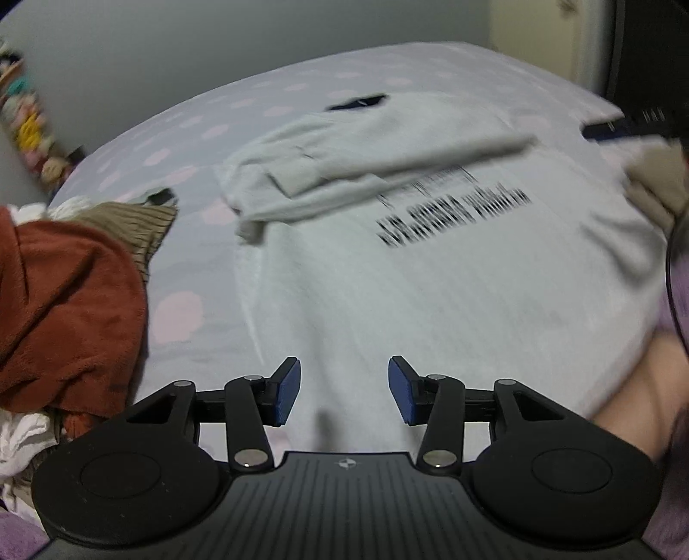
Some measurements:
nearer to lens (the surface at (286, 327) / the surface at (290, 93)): The surface at (286, 327).
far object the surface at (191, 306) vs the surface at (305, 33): The surface at (305, 33).
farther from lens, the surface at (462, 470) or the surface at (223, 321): The surface at (223, 321).
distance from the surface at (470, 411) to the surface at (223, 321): 25.6 centimeters.
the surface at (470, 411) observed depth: 8.3 centimeters.
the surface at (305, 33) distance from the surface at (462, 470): 193.6 centimeters.
